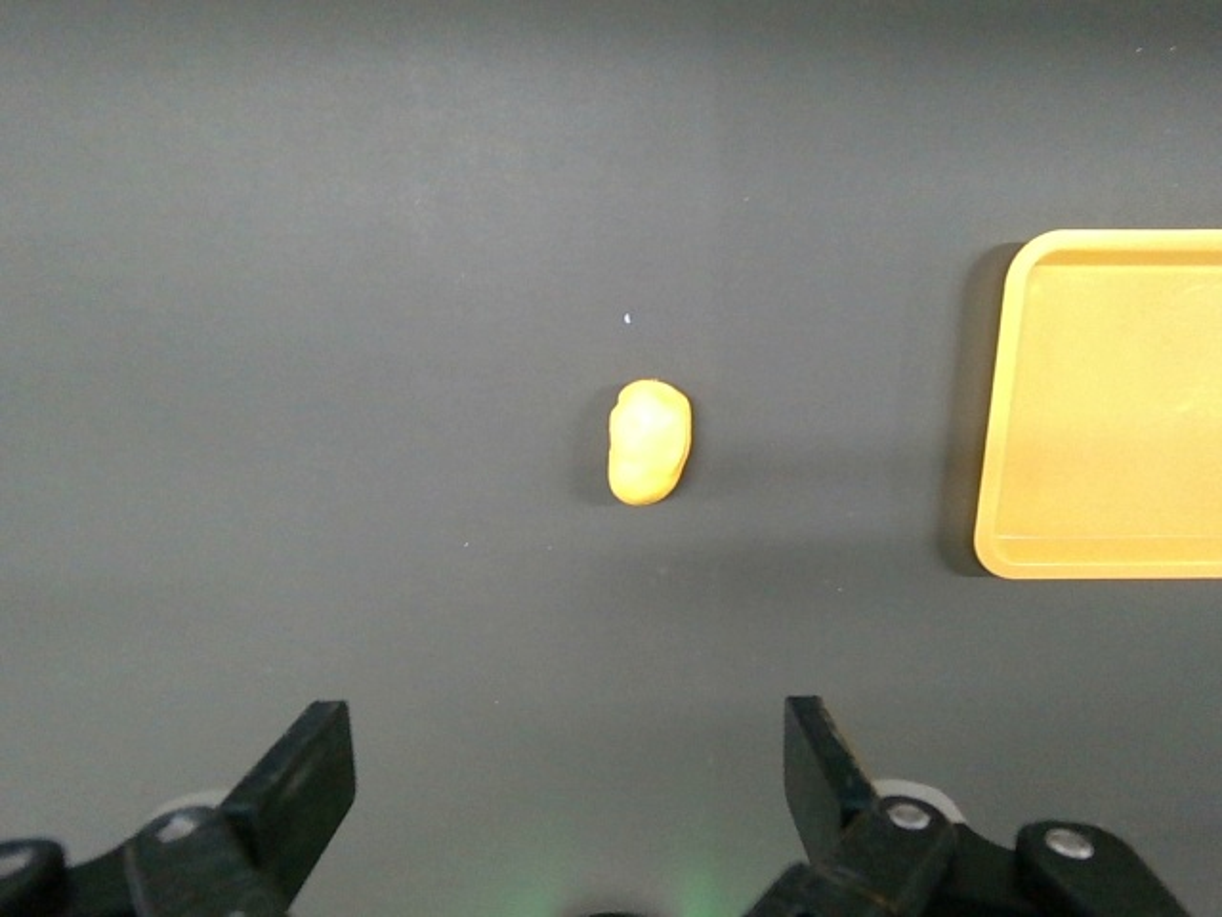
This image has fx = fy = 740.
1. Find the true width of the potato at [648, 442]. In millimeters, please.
Around 61 millimeters across.
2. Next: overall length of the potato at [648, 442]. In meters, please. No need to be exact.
Probably 0.09 meters.
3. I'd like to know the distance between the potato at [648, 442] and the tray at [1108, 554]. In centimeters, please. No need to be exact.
They're about 39 centimeters apart.
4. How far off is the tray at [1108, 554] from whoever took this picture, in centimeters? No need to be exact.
About 59 centimeters from the camera.
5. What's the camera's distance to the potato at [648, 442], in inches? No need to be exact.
21 inches.
